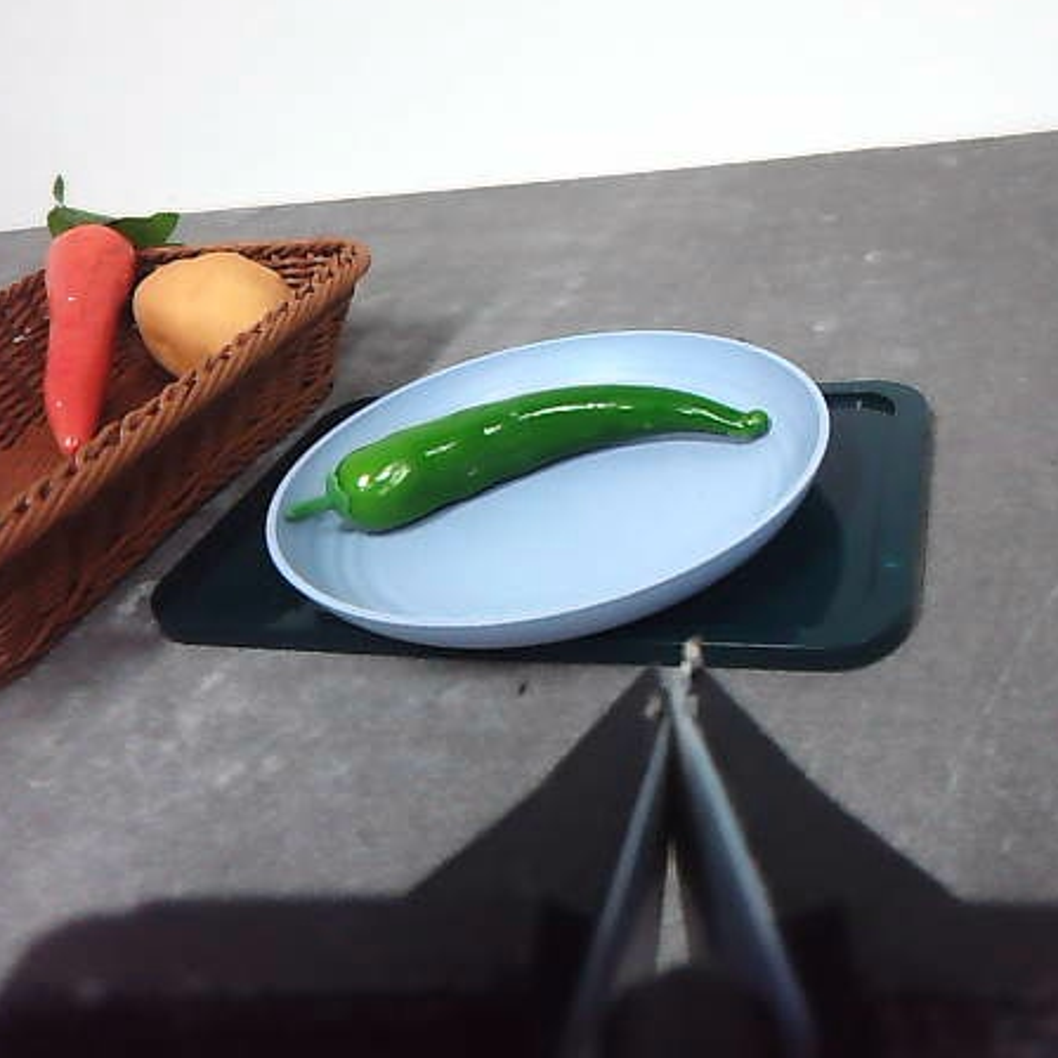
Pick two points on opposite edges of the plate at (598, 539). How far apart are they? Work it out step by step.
Physical span ≈ 19.0 cm
Edges: (275, 560), (827, 422)
Span in pixels = √((827 − 275)² + (560 − 422)²) = 569 px
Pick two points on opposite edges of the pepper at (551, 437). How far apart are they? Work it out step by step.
Physical span ≈ 14.9 cm
Edges: (318, 496), (708, 399)
Span in pixels = √((708 − 318)² + (496 − 399)²) = 402 px
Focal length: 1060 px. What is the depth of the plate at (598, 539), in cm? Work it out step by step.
Depth = focal length × physical span / span in pixels = 1060 × 19.0 / 569 = 35.4 cm
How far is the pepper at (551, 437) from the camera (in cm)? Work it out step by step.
Depth = focal length × physical span / span in pixels = 1060 × 14.9 / 402 = 39.3 cm
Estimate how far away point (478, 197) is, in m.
0.779
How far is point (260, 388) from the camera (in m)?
0.450
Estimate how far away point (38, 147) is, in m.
0.853
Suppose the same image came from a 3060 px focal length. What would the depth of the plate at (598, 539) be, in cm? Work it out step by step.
Depth = focal length × physical span / span in pixels = 3060 × 19.0 / 569 = 102.2 cm
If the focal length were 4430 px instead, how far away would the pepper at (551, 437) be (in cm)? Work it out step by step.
Depth = focal length × physical span / span in pixels = 4430 × 14.9 / 402 = 164.2 cm
